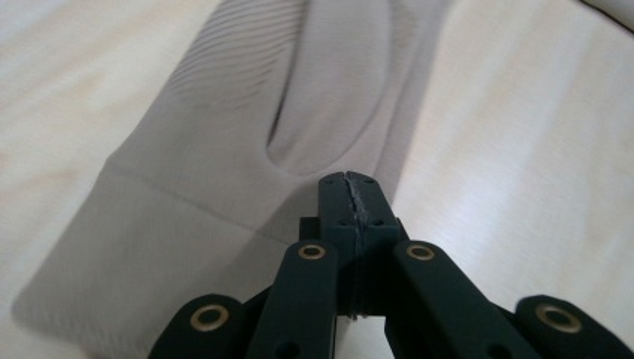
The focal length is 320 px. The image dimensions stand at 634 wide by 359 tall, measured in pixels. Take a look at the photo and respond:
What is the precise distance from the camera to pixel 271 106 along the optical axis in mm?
114

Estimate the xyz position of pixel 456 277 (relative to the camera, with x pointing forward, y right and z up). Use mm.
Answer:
(63, 28, -19)

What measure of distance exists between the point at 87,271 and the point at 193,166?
39mm

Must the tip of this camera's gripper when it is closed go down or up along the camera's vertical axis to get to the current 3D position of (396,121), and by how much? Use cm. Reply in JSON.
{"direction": "up", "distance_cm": 2.9}

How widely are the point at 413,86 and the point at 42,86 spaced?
0.468 feet

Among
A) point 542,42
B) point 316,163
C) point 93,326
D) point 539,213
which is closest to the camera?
point 93,326

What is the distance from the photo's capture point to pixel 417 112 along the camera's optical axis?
0.445 feet

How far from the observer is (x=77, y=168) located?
0.358 ft

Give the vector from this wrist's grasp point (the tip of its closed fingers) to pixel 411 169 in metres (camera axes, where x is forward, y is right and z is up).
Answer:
(0.015, 0.027, 0.010)

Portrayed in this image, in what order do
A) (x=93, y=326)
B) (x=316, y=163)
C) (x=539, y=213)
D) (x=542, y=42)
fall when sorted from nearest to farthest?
(x=93, y=326), (x=316, y=163), (x=539, y=213), (x=542, y=42)

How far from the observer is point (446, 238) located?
0.121 metres

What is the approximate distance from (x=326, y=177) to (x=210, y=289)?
47 millimetres

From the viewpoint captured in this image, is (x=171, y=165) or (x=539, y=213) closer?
(x=171, y=165)

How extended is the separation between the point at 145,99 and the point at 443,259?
11.4 centimetres

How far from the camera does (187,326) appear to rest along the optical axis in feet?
0.176

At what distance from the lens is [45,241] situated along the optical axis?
10.1 centimetres

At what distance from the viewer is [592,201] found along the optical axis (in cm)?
13.6

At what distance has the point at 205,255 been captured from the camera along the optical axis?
9.2 cm

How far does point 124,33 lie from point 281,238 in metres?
0.104

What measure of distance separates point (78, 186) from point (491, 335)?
123 mm

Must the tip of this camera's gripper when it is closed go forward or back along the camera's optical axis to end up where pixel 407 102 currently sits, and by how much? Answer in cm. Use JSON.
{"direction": "forward", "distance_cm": 2.4}

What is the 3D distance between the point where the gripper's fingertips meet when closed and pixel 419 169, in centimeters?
3.6

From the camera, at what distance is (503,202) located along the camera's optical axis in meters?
0.129

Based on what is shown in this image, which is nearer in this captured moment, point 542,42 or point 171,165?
point 171,165

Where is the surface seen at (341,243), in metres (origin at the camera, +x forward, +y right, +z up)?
(0.078, 0.006, -0.015)

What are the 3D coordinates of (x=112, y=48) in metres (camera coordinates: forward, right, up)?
(0.124, -0.078, 0.050)

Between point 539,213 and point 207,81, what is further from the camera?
point 539,213
